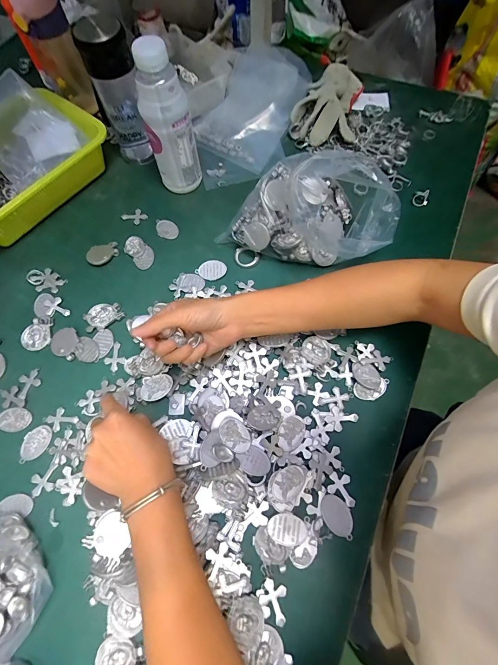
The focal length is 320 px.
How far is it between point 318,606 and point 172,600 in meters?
0.163

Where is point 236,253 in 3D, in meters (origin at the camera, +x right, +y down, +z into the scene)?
(-0.019, -0.121, 0.493)

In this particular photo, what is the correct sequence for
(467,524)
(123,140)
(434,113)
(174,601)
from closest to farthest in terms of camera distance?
(467,524) → (174,601) → (123,140) → (434,113)

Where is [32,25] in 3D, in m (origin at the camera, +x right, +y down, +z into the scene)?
(-0.327, -0.463, 0.489)

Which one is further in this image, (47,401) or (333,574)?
(47,401)

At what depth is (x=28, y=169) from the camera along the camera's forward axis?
1.695 ft

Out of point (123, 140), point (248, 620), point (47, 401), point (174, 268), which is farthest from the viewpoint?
point (123, 140)

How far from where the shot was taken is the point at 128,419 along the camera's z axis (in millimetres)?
322

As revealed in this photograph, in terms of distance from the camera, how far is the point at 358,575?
0.332 m

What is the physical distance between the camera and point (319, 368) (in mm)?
414

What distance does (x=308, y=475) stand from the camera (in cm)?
36.1

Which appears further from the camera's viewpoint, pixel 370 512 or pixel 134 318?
pixel 134 318

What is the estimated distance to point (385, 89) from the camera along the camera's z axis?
64.6cm

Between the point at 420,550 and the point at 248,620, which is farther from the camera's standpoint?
the point at 248,620

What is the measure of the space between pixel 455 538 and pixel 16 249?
0.641m

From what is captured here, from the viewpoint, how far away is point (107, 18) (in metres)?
0.418

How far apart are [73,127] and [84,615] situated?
67.4 centimetres

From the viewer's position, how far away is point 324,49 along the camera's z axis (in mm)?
1330

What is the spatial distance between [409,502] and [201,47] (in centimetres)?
83.0

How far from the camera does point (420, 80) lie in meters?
1.475

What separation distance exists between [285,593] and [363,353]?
0.914 feet

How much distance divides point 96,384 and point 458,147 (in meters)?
0.712

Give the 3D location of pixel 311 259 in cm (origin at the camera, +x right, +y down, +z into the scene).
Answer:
(9.2, -10.7, 47.5)
